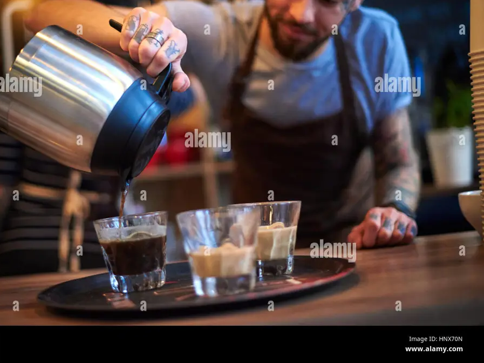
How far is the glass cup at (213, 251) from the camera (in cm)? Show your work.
Edges: (218, 207), (217, 295)
Real size: about 10.7 cm
Size in the image = sqrt((218 - 217)^2 + (295 - 207)^2) = 88 px
Focal length: about 600 px
Depth = focal length * real size / size in the image = 600 * 10.7 / 88 = 73.0 cm
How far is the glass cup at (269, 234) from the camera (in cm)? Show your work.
Edges: (262, 202), (262, 276)
Real size: about 10.8 cm
Size in the image = 276 - 202 = 74 px
Depth = focal length * real size / size in the image = 600 * 10.8 / 74 = 87.6 cm
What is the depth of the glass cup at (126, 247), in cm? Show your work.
Edges: (129, 215), (129, 292)
Real size: about 10.8 cm
Size in the image = 292 - 215 = 77 px
Depth = focal length * real size / size in the image = 600 * 10.8 / 77 = 84.2 cm
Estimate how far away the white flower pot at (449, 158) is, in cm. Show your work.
Edges: (449, 128), (449, 188)
Real size: about 24.4 cm
Size in the image = 188 - 128 = 60 px
Depth = focal length * real size / size in the image = 600 * 24.4 / 60 = 244.0 cm
